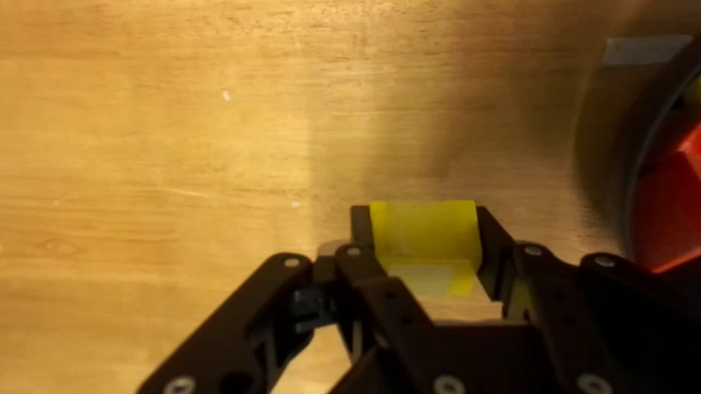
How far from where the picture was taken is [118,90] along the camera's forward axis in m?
0.239

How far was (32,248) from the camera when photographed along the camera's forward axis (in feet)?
0.938

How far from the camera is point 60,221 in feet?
0.904

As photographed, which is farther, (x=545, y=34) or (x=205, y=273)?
(x=205, y=273)

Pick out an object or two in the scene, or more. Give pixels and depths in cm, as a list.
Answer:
- yellow block (425, 232): 15.1 cm

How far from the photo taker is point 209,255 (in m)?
0.273

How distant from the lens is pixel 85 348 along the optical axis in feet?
1.032

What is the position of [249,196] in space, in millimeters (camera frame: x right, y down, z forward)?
(-65, -2, 254)

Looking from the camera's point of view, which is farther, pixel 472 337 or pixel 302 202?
pixel 302 202

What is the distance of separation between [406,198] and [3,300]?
315mm

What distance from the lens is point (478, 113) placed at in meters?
0.222

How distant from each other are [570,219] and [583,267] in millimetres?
133

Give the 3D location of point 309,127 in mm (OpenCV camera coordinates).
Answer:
(-25, -42, 235)

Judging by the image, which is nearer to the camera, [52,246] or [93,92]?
[93,92]

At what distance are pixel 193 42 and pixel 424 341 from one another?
0.214 meters

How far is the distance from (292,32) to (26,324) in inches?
11.97

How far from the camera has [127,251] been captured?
0.278m

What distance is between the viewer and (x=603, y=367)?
72 mm
